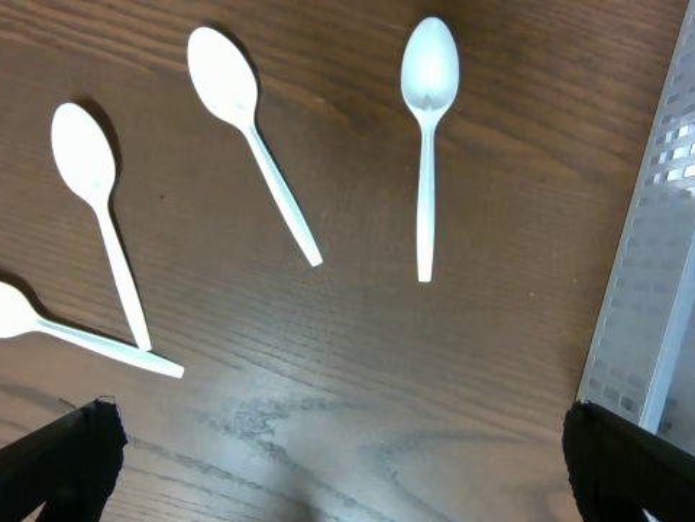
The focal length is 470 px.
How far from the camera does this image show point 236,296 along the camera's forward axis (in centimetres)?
31.7

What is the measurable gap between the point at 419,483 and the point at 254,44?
318 millimetres

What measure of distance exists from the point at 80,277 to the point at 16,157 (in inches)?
3.62

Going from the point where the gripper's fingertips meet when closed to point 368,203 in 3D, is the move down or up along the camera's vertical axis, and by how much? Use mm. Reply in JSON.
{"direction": "up", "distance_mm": 72}

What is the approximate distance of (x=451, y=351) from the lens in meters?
0.320

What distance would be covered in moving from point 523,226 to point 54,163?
1.048 ft

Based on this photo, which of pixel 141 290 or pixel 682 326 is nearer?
pixel 682 326

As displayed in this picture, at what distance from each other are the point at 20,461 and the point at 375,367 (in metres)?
0.265

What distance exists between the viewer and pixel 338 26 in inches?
12.26

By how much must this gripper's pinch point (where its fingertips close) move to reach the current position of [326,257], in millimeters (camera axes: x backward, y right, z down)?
(-222, -12, -36)

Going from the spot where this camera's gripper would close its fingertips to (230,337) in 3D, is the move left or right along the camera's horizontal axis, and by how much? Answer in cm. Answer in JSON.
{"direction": "left", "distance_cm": 7.6}

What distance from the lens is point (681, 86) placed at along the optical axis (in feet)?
0.971

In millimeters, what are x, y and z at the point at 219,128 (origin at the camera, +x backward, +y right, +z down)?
(-313, -86, -89)

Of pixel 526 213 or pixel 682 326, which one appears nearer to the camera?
pixel 682 326

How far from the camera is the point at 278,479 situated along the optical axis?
0.322 metres

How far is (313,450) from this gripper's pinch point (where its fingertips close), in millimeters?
247

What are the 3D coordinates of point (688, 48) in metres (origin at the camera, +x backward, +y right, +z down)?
(-0.300, 0.216, -0.135)

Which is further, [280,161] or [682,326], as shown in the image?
[280,161]

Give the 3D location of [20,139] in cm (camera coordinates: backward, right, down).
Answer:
(-31.1, -22.1, -8.2)

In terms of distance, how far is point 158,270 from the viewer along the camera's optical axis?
31.6 cm

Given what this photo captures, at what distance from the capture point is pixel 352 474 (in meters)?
0.323

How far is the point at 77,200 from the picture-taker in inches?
12.33

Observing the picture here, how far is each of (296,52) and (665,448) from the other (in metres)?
0.304

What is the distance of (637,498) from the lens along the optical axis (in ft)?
0.242

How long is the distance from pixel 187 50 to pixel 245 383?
8.95 inches
